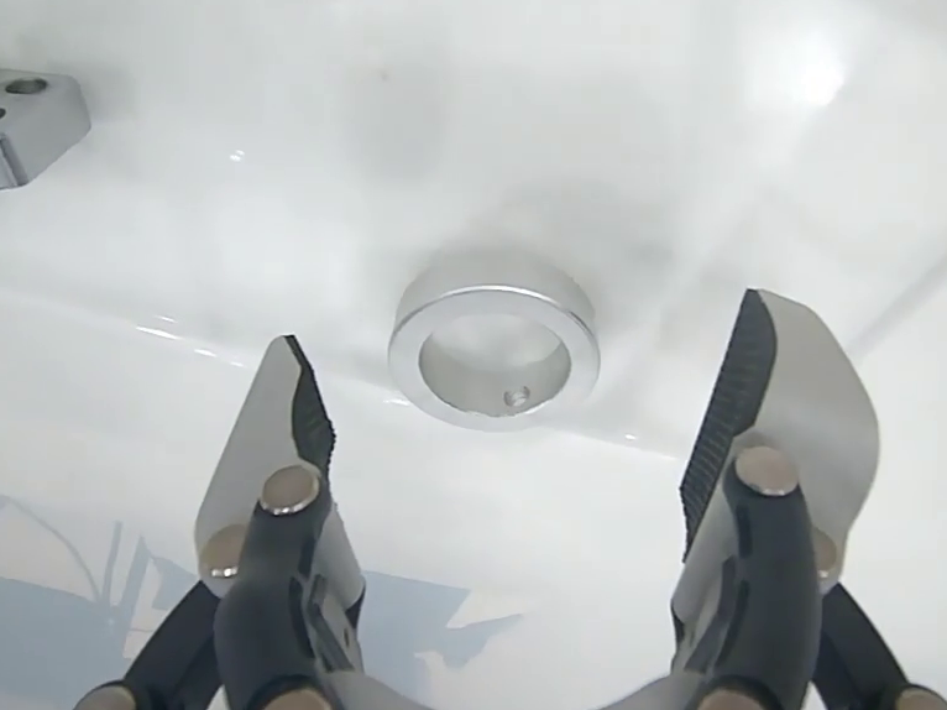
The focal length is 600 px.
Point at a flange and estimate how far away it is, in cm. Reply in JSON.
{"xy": [492, 340], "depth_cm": 16.7}
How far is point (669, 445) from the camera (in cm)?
19.8
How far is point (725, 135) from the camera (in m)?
0.123
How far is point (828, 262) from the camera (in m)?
0.146
